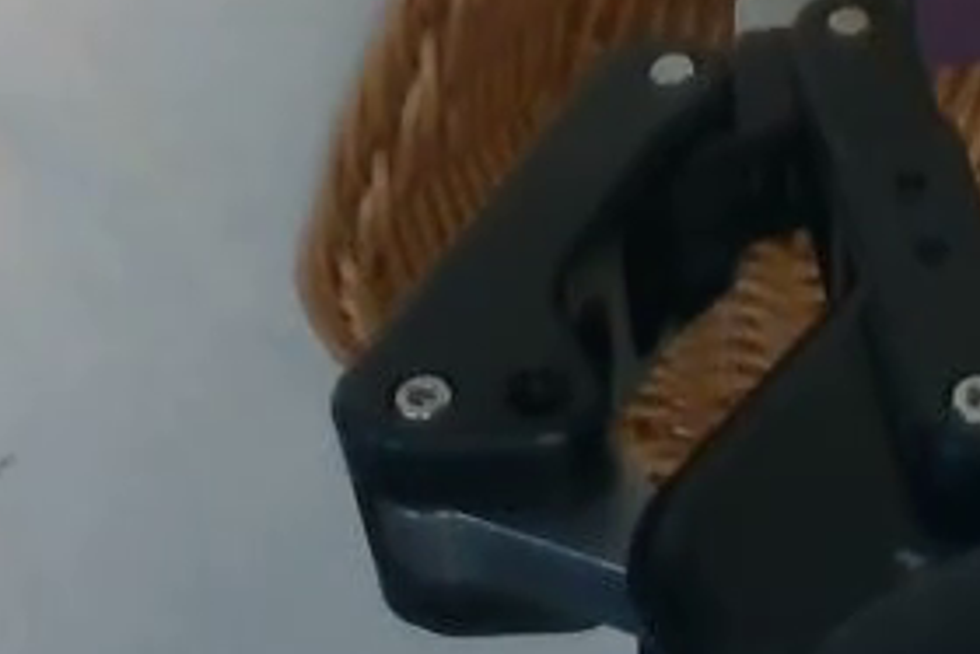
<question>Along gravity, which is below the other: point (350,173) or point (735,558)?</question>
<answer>point (350,173)</answer>
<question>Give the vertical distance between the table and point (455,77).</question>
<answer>56 millimeters</answer>
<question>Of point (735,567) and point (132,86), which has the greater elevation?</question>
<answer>point (735,567)</answer>
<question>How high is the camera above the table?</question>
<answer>355 millimeters</answer>
